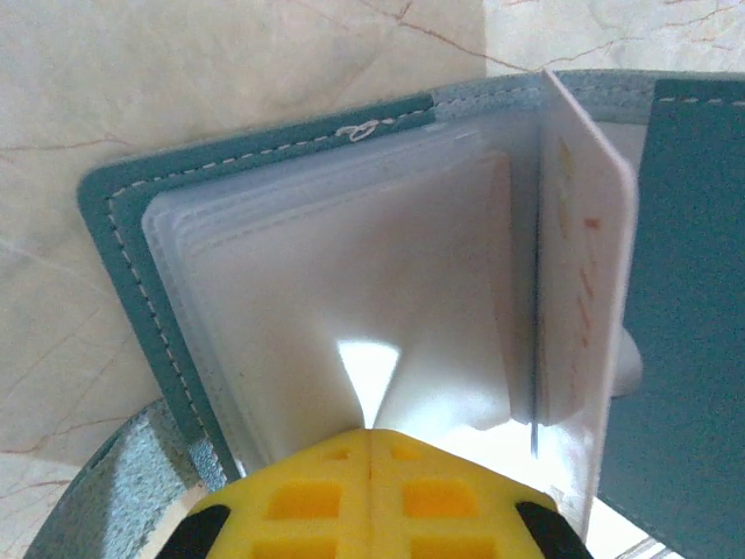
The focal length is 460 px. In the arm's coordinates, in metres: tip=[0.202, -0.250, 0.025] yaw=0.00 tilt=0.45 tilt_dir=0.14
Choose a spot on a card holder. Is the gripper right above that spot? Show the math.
Card holder: at (128, 233)
Spot straight below the gripper: (355, 432)
Gap right in the picture: about -0.035 m
Gap up in the picture: about 0.049 m
Picture right, in the arm's axes = (cos(yaw), sin(yaw)) = (cos(0.00), sin(0.00)) = (1.000, 0.000)
Picture up, in the arm's axes = (-sin(yaw), cos(yaw)) = (0.000, 1.000)
Move = gap right * picture right + gap up * picture up = -0.035 * (1.000, 0.000) + 0.049 * (0.000, 1.000) = (-0.035, 0.049) m
New position = tip + move = (0.202, -0.250) + (-0.035, 0.049) = (0.167, -0.201) m
Distance to move = sqrt((-0.035)^2 + 0.049^2) = 0.060 m
Lined up (within 0.02 m)? 0.060 >= 0.02, so no
